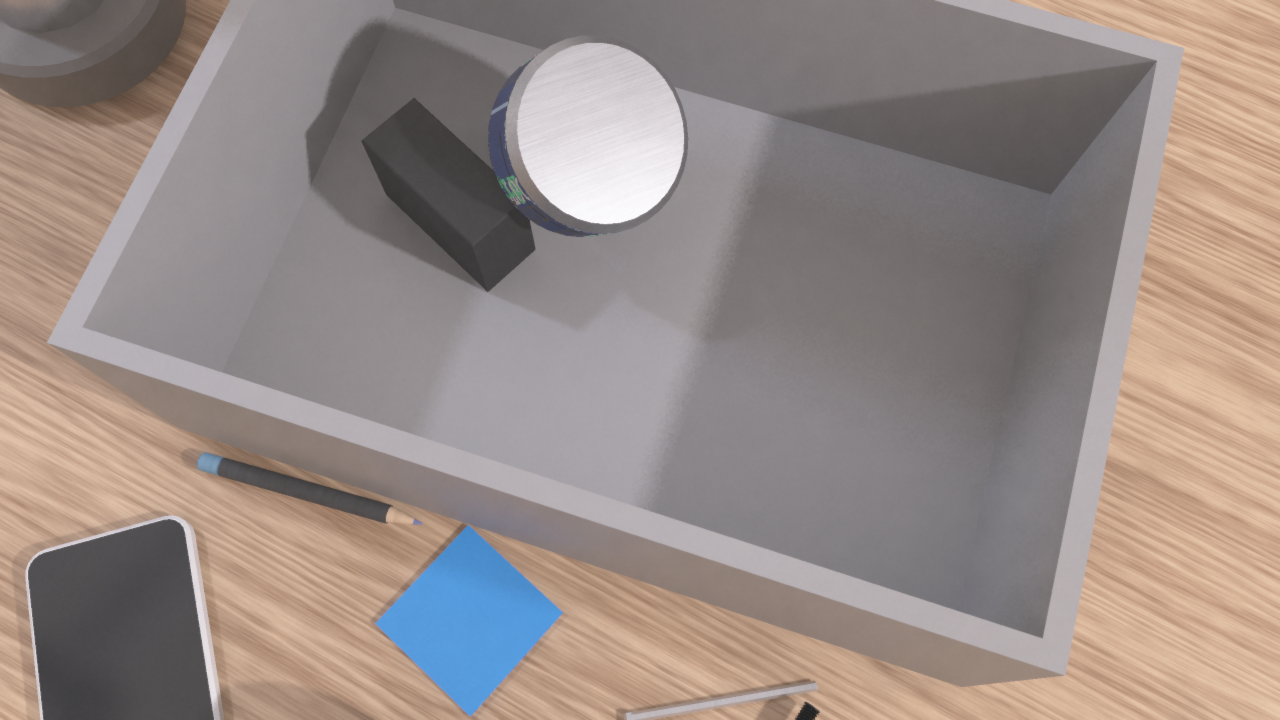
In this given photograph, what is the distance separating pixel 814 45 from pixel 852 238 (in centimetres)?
9.8

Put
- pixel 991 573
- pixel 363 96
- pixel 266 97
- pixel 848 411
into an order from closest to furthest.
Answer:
pixel 991 573, pixel 266 97, pixel 848 411, pixel 363 96

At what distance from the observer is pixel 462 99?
564mm

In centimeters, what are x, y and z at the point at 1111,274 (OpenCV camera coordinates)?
(18.1, -3.3, 41.1)

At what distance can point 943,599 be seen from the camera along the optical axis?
48.3 centimetres

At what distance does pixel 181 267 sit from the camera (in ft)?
1.480

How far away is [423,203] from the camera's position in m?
0.490

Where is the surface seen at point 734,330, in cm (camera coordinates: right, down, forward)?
(4.6, -1.4, 52.3)

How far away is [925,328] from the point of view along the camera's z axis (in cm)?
52.5

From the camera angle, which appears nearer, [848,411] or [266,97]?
[266,97]

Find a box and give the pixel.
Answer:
(449,194)

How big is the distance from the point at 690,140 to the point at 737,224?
53 millimetres

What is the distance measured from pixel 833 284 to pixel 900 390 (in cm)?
6.2

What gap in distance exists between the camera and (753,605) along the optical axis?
44.3 cm

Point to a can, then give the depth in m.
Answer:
(588,137), 0.458 m

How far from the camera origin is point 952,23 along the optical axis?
45.6cm

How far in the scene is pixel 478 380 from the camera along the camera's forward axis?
0.514 metres

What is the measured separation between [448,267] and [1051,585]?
313mm

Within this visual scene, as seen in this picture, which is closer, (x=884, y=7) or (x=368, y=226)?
(x=884, y=7)
